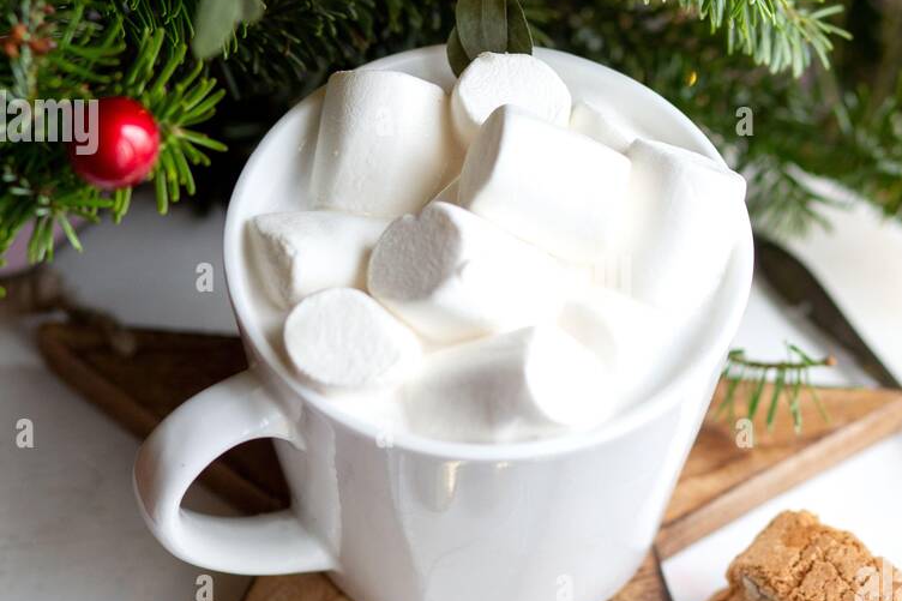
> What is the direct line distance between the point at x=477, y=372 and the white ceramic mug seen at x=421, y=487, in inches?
My estimate is 1.0 inches.
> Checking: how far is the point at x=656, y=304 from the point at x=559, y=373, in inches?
I'd say 1.1 inches.
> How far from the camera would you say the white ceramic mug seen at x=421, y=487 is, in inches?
Close to 15.5 inches.
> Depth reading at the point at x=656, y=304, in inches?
Looks like 15.8 inches.
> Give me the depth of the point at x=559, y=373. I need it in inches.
The depth is 15.1 inches.
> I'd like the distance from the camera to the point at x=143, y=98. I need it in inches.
15.3 inches.
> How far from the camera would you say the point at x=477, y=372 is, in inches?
Around 15.1 inches.
